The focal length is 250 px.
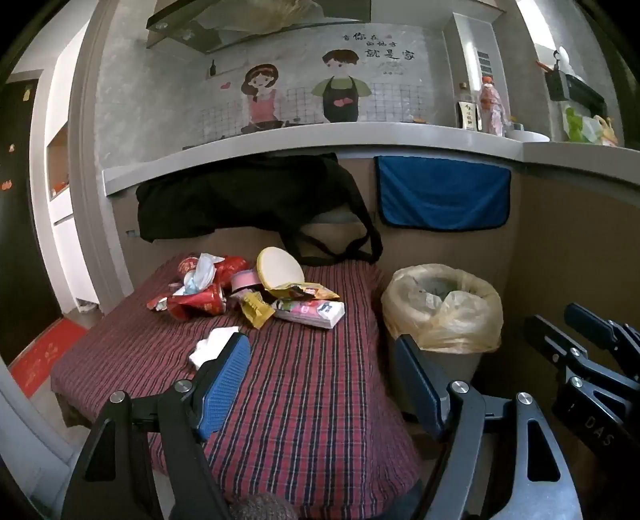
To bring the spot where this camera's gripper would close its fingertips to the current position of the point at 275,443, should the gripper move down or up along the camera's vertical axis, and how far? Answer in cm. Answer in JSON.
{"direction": "down", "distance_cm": 14.0}

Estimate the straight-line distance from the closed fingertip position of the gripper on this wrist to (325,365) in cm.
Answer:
19.6

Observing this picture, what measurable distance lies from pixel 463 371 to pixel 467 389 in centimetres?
39.8

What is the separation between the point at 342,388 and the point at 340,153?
1.574 ft

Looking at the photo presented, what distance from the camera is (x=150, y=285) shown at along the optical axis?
0.540 m

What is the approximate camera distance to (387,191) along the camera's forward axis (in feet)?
1.723

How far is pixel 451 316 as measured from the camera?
1.138 feet

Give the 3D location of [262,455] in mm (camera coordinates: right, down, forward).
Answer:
(-58, 183, 187)

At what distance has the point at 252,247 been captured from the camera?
649 mm

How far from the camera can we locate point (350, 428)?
21.6 cm

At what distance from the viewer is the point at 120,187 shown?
23.90 inches

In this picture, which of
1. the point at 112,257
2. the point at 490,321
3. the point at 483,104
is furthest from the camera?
the point at 112,257

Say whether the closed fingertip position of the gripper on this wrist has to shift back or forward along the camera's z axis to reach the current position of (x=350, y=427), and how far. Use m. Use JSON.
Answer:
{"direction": "forward", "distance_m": 0.087}

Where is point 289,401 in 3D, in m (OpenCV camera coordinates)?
(-0.037, 0.152, 0.253)

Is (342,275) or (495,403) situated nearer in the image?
(495,403)

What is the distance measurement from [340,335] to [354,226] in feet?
1.024

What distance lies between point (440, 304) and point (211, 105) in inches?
53.09

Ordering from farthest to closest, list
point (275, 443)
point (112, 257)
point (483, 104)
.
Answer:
point (112, 257), point (483, 104), point (275, 443)

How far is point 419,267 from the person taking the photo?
1.751ft

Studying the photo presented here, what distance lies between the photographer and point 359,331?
1.195 ft

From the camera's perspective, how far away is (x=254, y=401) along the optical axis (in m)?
0.251

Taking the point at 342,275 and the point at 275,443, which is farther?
the point at 342,275

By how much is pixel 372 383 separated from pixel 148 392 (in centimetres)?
30.6

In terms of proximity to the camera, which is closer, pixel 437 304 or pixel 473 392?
pixel 473 392

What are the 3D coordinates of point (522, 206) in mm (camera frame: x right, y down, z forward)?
(535, -168, 473)

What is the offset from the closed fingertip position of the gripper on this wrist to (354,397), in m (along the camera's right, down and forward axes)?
(0.039, 0.111, 0.124)

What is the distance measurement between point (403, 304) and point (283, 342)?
211 mm
